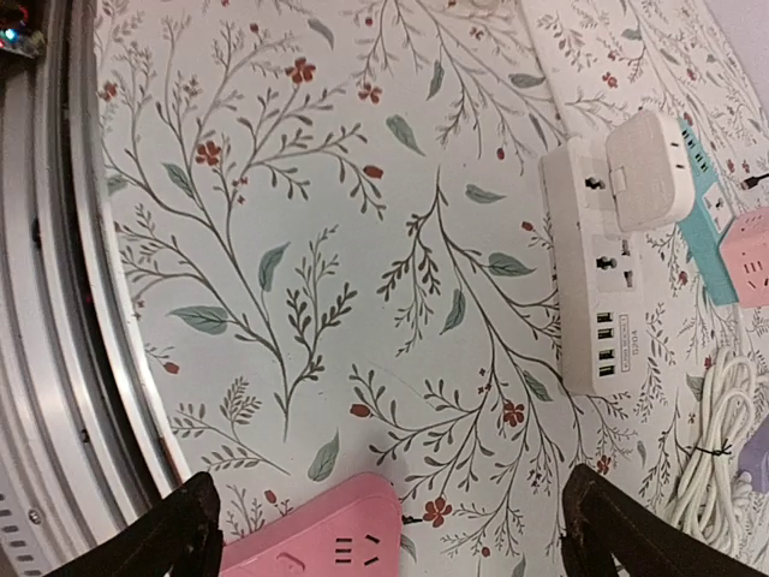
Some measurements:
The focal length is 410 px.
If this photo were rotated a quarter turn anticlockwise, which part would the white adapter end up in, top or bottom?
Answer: Top
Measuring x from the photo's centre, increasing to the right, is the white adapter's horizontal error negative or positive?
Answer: Positive
